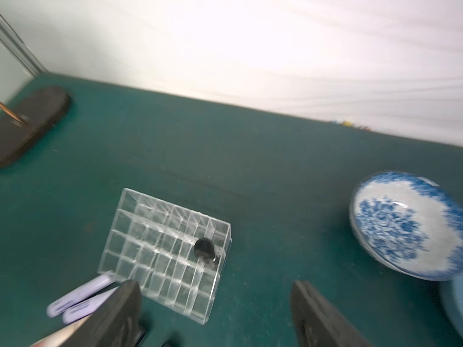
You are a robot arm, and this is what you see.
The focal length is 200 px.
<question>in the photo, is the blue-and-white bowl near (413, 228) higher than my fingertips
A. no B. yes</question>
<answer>B</answer>
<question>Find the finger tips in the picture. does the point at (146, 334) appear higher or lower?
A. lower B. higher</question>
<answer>A</answer>
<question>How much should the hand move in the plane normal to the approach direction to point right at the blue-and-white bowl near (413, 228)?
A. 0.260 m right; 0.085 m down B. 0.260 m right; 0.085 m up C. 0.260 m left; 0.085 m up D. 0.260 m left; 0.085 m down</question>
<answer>A</answer>
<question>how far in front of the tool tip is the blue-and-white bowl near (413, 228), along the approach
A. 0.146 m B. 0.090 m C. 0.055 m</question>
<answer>A</answer>
